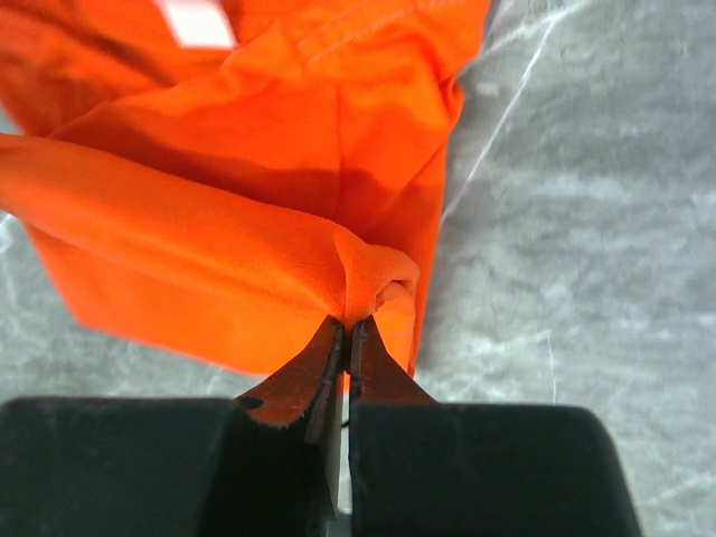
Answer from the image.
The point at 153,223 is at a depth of 6.6 in.
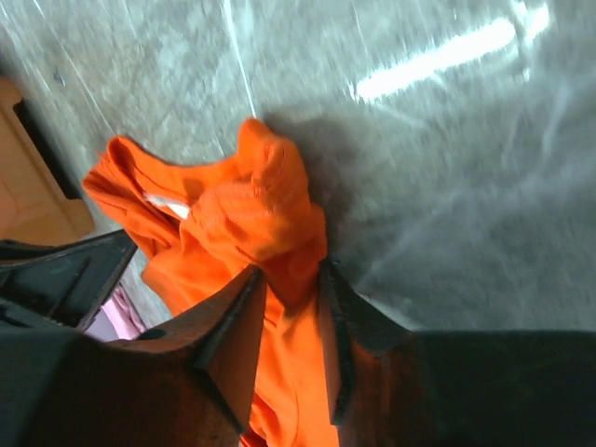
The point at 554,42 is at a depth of 2.6 in.
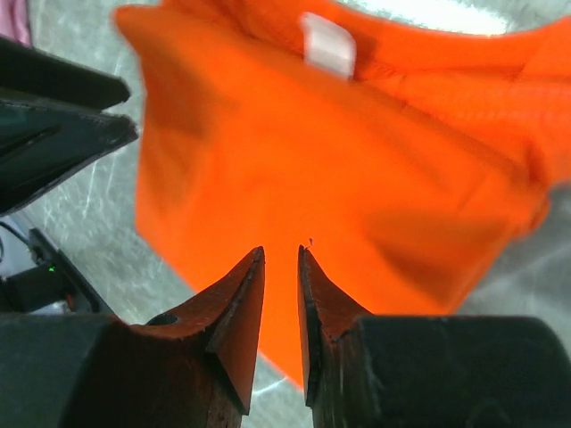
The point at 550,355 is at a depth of 1.2 in.
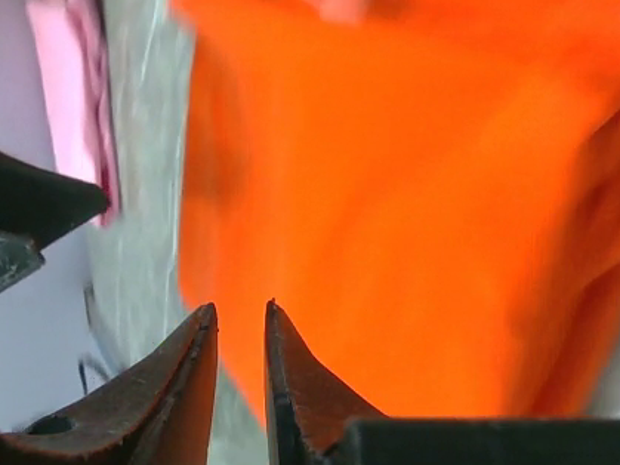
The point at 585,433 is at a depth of 1.4 in.
